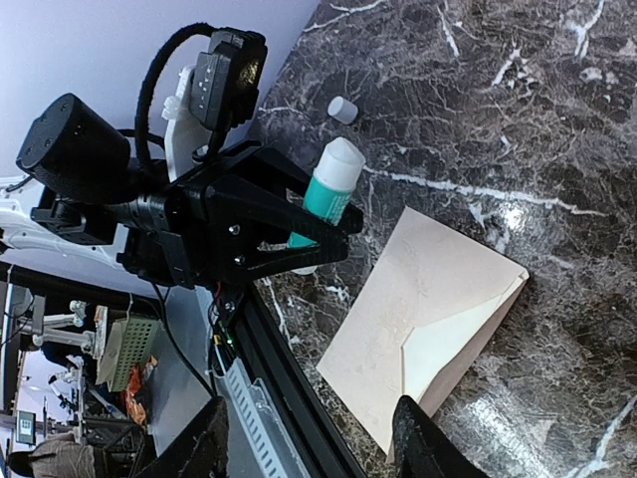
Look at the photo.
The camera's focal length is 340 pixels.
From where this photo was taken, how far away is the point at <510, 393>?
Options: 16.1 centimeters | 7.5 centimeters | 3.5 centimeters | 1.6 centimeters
16.1 centimeters
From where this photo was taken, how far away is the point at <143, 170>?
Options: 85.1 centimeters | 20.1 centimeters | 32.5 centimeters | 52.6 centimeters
20.1 centimeters
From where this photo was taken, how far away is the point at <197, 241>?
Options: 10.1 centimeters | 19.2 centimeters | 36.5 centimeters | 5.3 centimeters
19.2 centimeters
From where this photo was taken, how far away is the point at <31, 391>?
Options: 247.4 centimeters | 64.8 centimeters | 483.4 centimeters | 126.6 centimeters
247.4 centimeters
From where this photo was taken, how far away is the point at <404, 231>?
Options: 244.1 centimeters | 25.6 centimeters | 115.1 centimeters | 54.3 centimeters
25.6 centimeters
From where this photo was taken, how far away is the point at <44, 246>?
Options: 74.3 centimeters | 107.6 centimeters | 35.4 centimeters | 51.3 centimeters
35.4 centimeters
